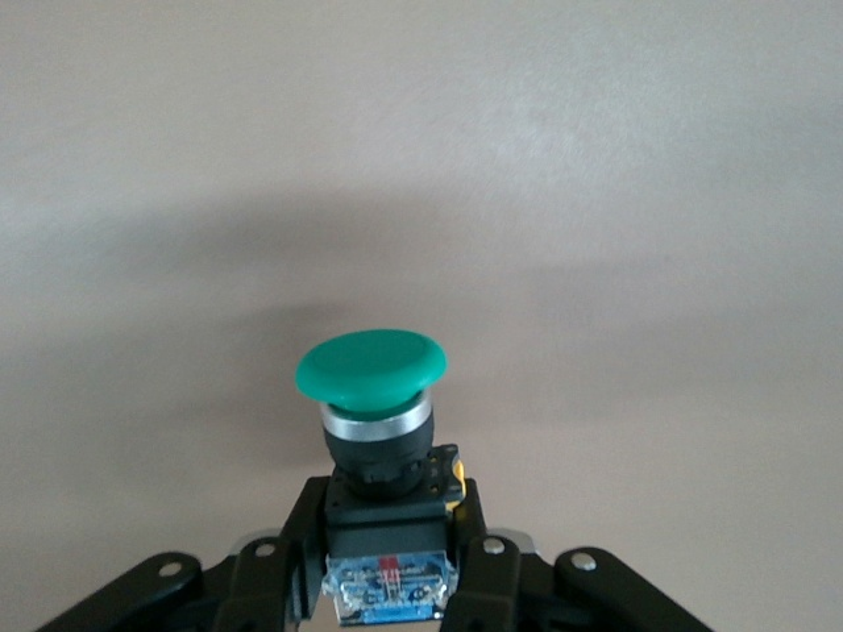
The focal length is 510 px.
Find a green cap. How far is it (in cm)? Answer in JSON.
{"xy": [361, 371], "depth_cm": 12.5}
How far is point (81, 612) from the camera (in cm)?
9.5
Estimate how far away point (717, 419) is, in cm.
26.0
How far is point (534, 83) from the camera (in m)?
0.22
